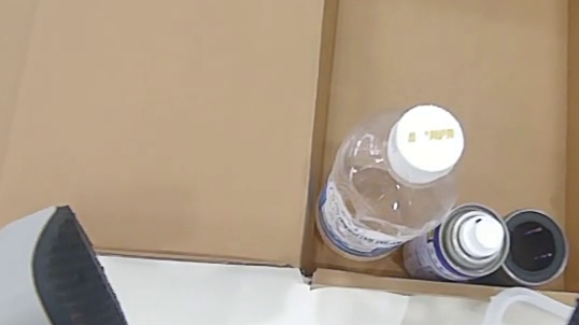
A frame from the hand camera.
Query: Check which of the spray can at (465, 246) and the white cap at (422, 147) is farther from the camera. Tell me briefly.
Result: Probably the spray can.
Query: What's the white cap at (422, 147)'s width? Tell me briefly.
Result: The white cap at (422, 147): about 3.1 cm.
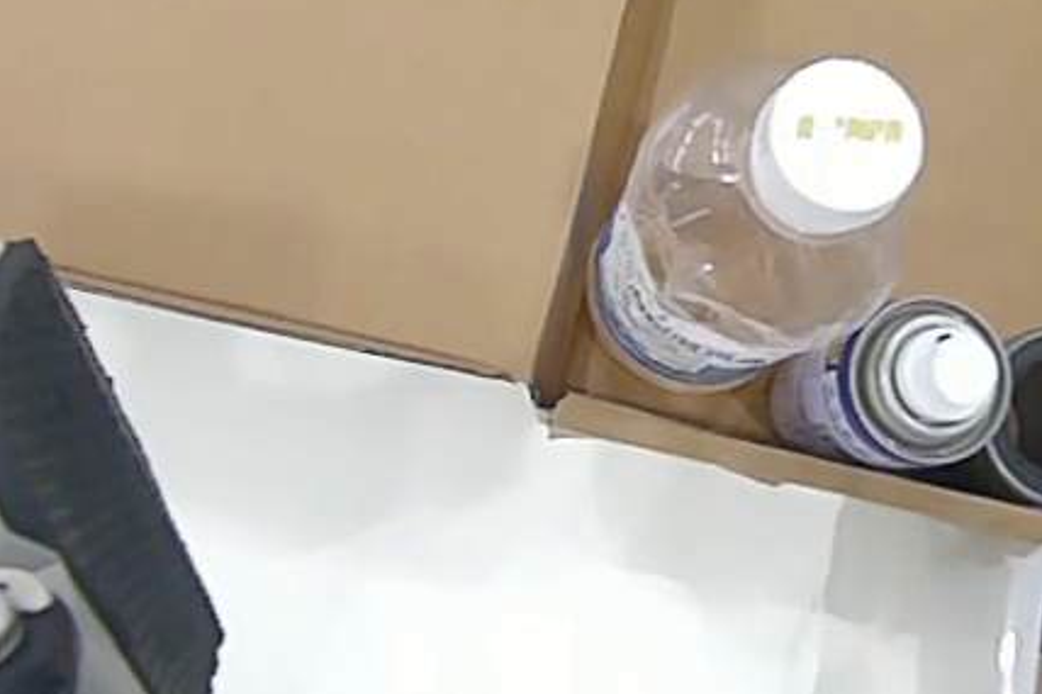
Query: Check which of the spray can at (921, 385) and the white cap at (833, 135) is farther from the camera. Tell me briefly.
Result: Probably the spray can.
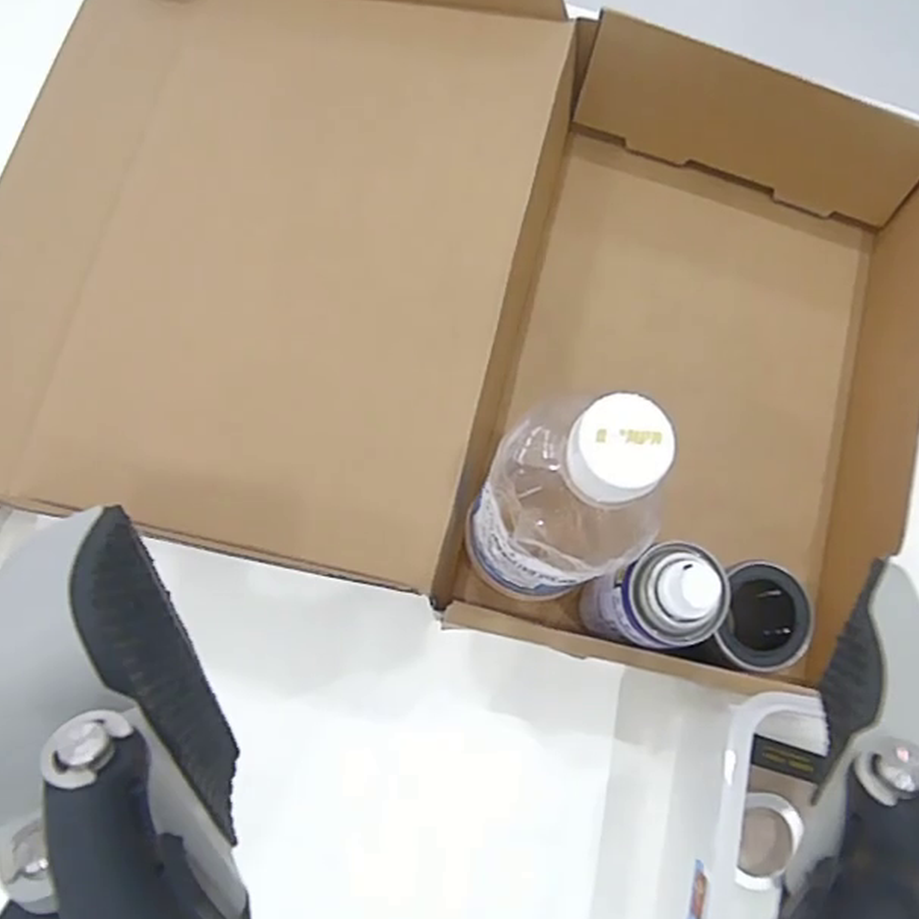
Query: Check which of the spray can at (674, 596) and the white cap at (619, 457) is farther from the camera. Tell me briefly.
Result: Probably the spray can.
